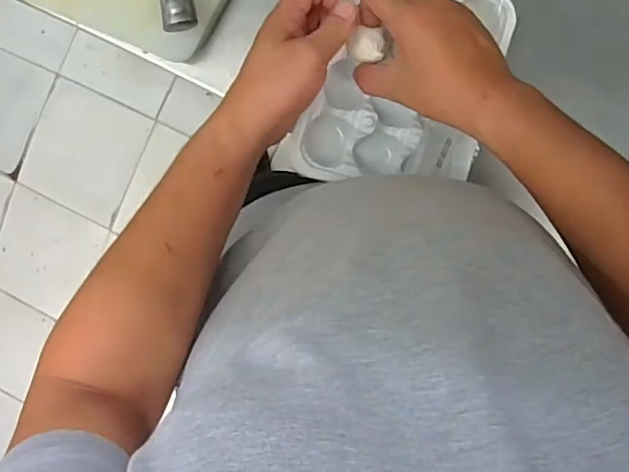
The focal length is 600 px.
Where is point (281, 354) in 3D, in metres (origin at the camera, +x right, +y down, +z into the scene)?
(-0.016, 0.057, 0.284)

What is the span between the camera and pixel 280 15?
0.47 meters

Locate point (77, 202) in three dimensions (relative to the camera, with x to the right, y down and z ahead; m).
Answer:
(-0.613, -0.089, 1.461)

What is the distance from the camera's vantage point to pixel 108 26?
20.46 inches

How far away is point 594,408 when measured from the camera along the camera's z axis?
23.3 cm

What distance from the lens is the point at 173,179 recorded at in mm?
430

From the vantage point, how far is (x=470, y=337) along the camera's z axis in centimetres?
27.7

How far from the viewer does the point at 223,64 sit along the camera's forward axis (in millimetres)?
574

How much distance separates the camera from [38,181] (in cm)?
146.2

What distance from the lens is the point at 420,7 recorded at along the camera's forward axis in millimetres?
434

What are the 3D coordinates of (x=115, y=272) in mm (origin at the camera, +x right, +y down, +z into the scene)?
(-140, 25, 404)

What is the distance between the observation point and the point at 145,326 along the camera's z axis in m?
0.40
